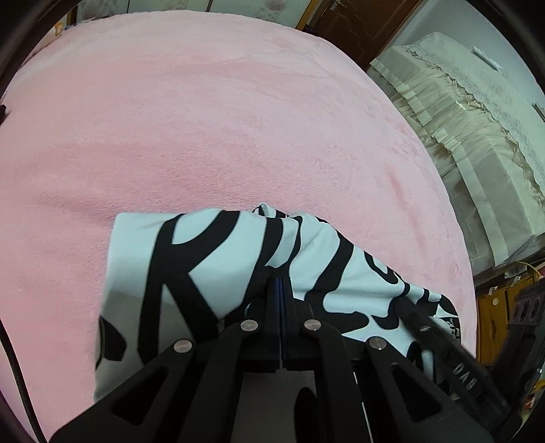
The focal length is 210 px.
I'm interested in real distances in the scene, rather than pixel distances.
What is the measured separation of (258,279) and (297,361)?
0.055 meters

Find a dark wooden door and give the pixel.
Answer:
[354,27]

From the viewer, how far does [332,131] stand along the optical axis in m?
0.244

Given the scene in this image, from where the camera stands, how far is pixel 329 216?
0.177 metres

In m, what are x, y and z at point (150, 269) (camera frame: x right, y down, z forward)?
(-0.065, 0.021, 0.098)

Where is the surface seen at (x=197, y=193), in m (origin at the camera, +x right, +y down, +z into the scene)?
(-0.055, -0.027, 0.147)

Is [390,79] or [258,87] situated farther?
[390,79]

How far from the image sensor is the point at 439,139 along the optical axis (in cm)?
69.4

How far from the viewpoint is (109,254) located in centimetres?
9.7

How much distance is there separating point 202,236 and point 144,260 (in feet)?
0.118

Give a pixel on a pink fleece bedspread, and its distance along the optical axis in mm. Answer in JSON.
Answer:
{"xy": [211, 136], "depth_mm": 176}

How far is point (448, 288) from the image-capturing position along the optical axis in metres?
0.202

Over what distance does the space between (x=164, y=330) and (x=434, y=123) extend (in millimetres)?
1224

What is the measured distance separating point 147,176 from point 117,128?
0.079m

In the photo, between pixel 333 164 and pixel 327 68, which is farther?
pixel 327 68

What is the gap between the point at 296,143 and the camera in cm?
20.7

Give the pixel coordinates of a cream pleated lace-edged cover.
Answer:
[477,112]

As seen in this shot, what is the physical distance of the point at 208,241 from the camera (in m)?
0.111

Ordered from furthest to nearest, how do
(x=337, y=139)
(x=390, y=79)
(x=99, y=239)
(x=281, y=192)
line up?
1. (x=390, y=79)
2. (x=337, y=139)
3. (x=281, y=192)
4. (x=99, y=239)

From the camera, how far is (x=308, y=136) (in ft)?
0.720
